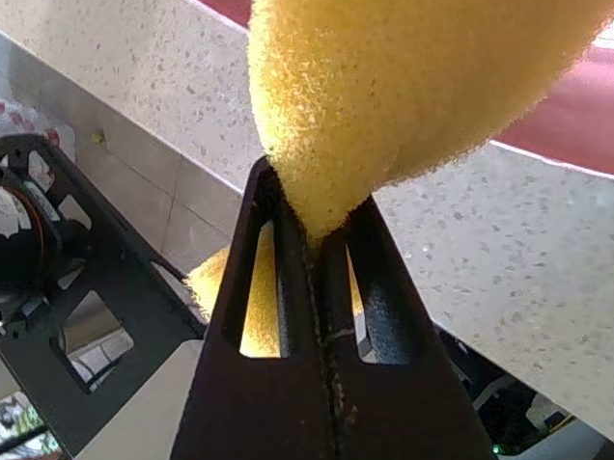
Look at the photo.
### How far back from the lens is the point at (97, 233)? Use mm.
442 millimetres

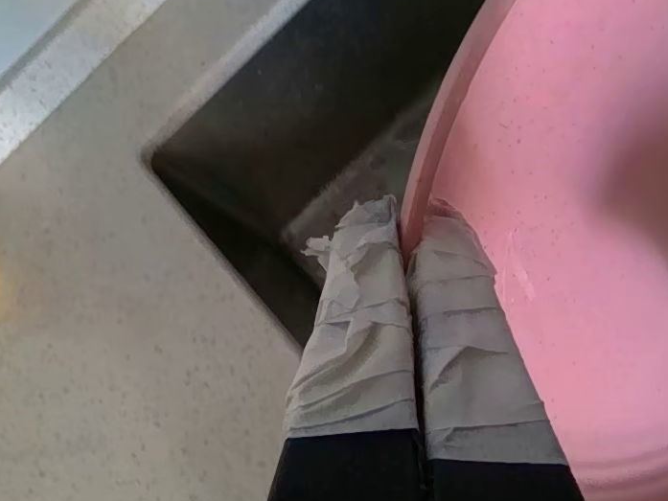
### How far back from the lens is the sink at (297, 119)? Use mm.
579 millimetres

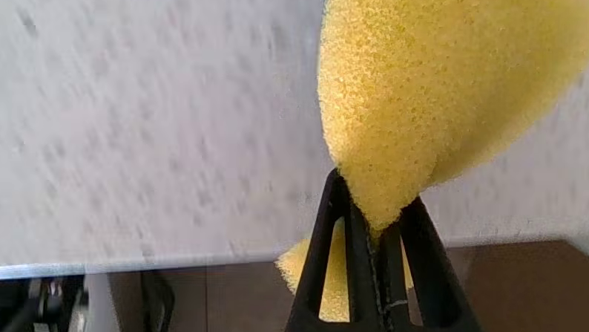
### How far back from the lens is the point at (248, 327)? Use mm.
1162 millimetres

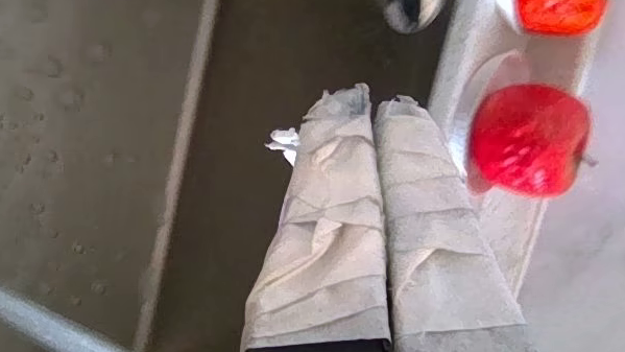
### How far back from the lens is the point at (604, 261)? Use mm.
526 millimetres

